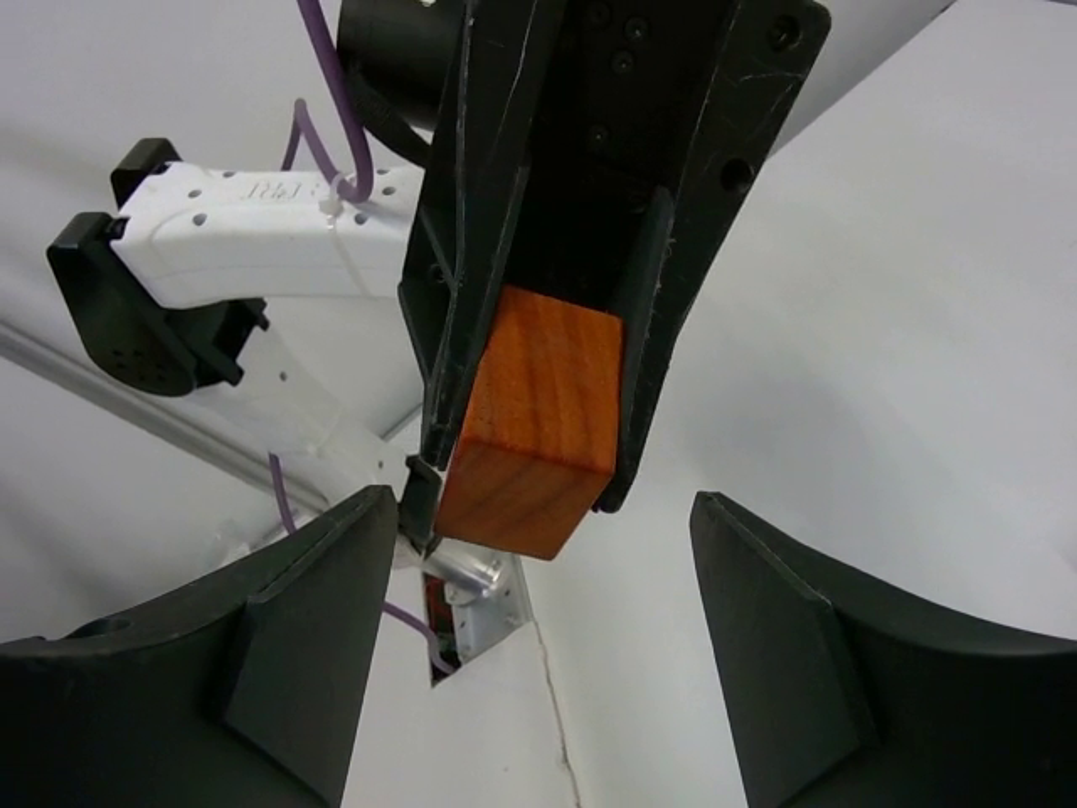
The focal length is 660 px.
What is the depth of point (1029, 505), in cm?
39.7
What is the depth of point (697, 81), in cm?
16.0
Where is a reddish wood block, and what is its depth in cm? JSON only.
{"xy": [532, 463], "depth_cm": 12.3}
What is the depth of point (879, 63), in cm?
71.2
